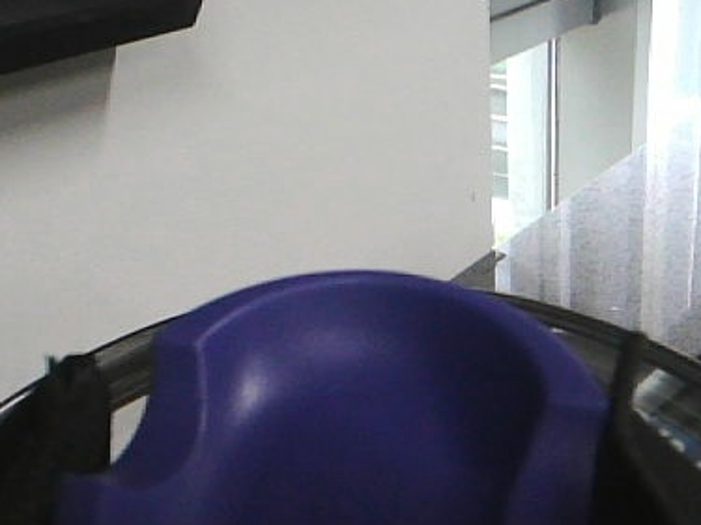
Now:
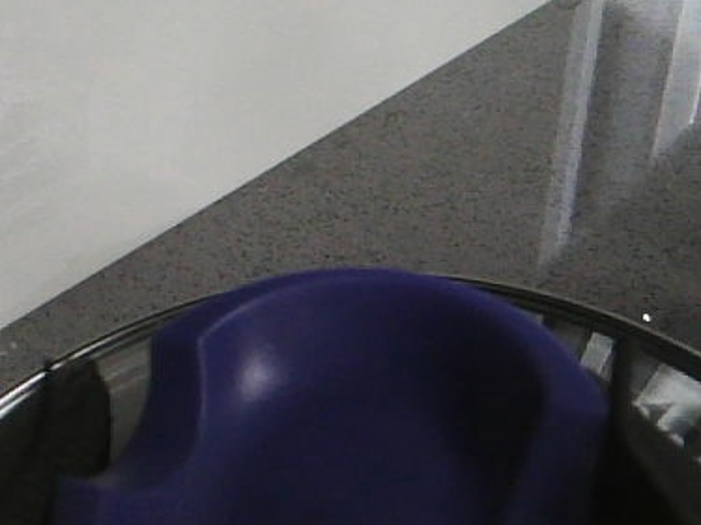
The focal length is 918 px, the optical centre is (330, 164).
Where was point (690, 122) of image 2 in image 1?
hidden
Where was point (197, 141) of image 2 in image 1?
hidden
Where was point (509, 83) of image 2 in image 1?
hidden
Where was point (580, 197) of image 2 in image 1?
hidden
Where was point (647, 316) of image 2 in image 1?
out of view
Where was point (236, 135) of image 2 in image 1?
hidden
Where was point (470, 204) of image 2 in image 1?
hidden
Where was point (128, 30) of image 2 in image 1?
hidden
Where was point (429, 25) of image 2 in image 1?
hidden
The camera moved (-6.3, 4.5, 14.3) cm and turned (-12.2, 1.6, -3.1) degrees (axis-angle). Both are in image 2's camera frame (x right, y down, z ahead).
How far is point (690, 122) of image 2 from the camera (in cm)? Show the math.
Same point in image 1: hidden, so can't triangulate
Estimated depth: about 56.6 cm
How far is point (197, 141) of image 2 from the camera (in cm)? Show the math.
Same point in image 1: hidden, so can't triangulate
Estimated depth: about 47.0 cm
